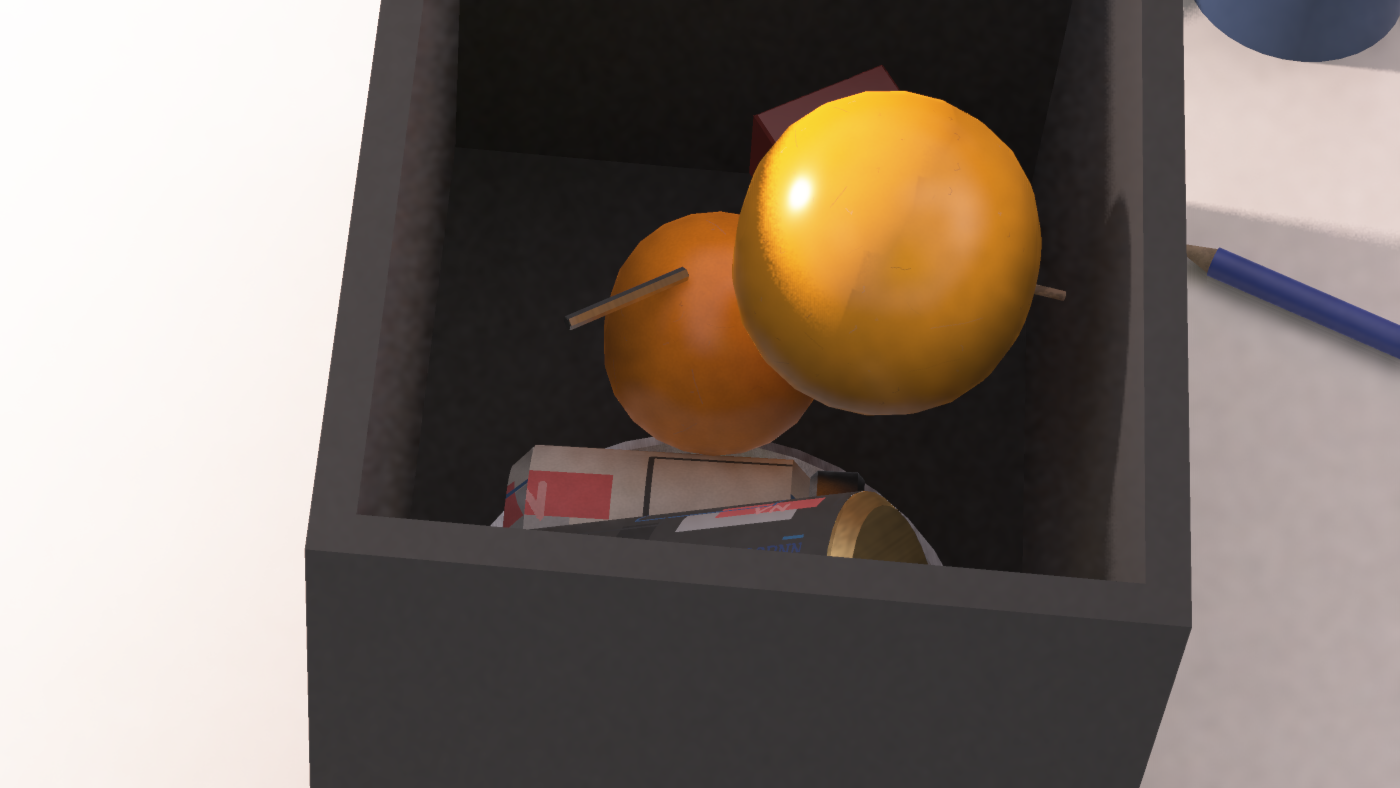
In this image, the depth of the spot at (x=243, y=4) is roughly 126.2 cm.
In this image, the depth of the spot at (x=609, y=461) is roughly 108.2 cm.
In this image, the depth of the spot at (x=10, y=757) is roughly 110.1 cm.
In this image, the depth of the spot at (x=433, y=587) is roughly 89.7 cm.
In this image, the depth of the spot at (x=506, y=546) is roughly 89.1 cm.
In this image, the depth of the spot at (x=939, y=261) is roughly 96.5 cm.
The depth of the spot at (x=610, y=142) is 122.4 cm.
